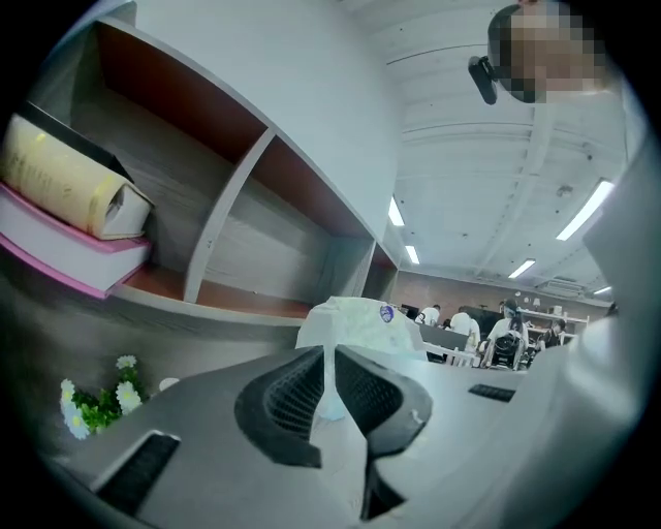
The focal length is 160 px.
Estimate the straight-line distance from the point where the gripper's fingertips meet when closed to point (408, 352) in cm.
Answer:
8.7

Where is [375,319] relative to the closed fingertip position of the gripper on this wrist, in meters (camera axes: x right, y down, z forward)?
(0.034, 0.001, 0.033)

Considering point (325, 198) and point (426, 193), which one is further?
point (426, 193)

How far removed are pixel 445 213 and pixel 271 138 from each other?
312.5cm

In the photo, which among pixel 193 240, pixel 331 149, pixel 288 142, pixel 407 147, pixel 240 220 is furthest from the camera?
pixel 407 147

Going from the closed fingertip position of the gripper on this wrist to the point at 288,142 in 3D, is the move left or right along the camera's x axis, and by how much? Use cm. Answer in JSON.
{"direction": "left", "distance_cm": 6.2}

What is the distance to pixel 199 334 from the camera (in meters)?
0.21

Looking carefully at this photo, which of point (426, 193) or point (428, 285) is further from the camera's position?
point (428, 285)

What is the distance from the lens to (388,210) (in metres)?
0.78

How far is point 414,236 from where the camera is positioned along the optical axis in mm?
3421

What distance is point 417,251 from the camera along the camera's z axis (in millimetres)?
4037

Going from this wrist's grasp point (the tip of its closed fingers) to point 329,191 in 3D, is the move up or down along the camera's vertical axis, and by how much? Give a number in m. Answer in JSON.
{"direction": "up", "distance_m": 0.174}

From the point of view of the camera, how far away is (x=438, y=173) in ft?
5.51

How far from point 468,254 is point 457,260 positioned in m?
0.52

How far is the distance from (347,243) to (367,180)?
13.41 inches

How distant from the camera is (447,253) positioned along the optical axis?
3.54m

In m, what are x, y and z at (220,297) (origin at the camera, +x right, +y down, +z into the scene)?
(-0.144, 0.043, 0.175)

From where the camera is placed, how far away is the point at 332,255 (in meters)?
0.44

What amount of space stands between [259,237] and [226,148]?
0.17 meters

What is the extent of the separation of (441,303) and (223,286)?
538.5cm

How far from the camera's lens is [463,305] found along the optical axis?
377.7 cm

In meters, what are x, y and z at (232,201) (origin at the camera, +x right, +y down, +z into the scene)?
(-0.100, -0.063, 0.136)

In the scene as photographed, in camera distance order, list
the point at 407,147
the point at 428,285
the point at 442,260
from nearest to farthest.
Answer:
the point at 407,147, the point at 442,260, the point at 428,285

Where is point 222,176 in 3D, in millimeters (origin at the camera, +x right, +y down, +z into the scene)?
(-189, -153, 216)

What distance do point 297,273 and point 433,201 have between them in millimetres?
2761

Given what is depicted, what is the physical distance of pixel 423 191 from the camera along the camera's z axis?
6.915 ft

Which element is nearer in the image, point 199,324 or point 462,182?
point 199,324
